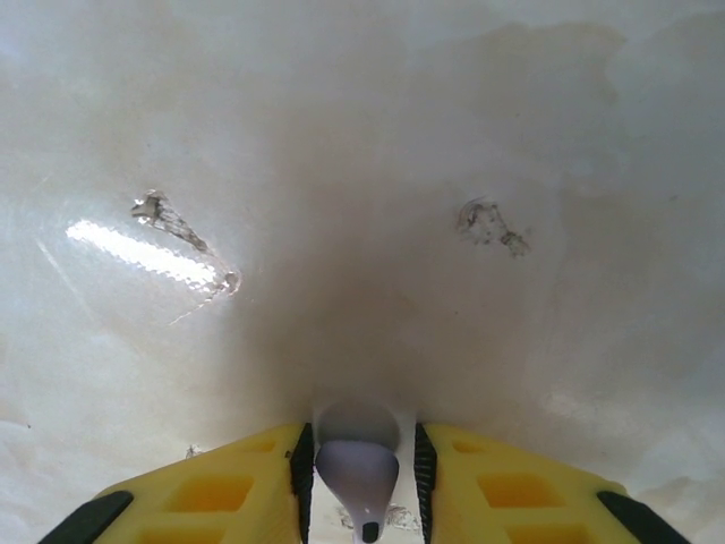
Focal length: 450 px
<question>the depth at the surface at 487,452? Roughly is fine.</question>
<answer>75 mm</answer>
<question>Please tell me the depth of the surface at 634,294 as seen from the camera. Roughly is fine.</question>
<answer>76 mm</answer>
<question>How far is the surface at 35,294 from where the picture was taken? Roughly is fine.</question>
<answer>82 mm</answer>
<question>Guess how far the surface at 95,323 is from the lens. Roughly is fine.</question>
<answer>84 mm</answer>
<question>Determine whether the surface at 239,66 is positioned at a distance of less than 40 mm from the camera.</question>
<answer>no</answer>
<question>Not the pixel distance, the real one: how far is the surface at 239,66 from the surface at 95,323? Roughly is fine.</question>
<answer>55 mm</answer>
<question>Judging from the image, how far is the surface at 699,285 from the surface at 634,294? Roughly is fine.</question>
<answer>11 mm</answer>
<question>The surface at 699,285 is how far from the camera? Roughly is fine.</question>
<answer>75 mm</answer>
